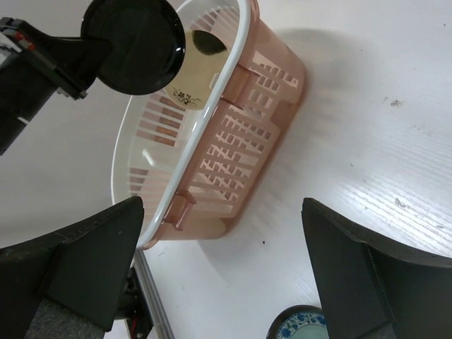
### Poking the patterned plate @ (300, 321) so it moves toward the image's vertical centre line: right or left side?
right

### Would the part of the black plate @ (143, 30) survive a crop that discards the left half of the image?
no

